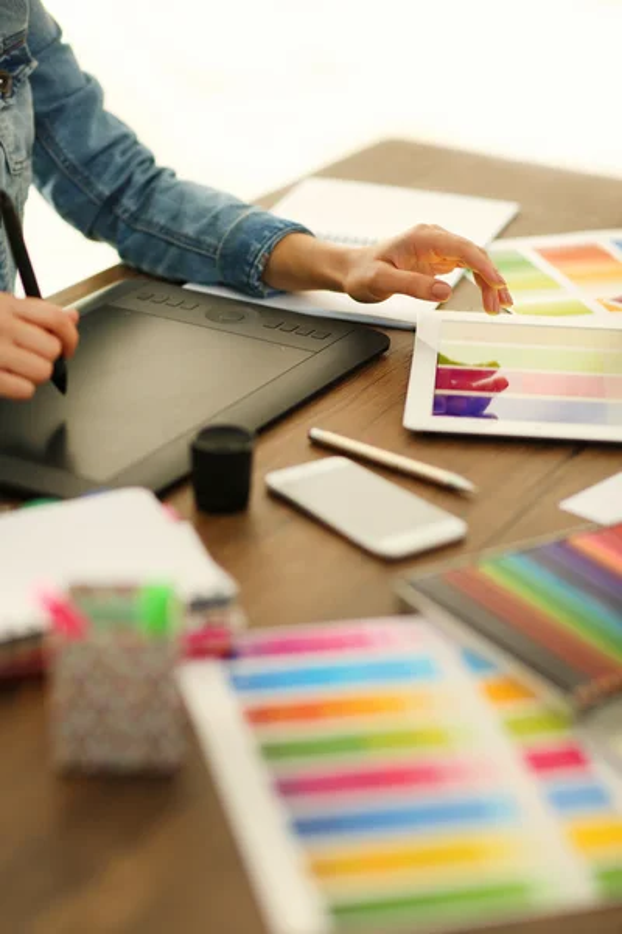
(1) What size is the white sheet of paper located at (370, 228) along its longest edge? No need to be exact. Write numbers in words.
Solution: thirty-three centimetres
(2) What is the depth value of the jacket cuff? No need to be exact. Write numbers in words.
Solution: one hundred fifty-six centimetres
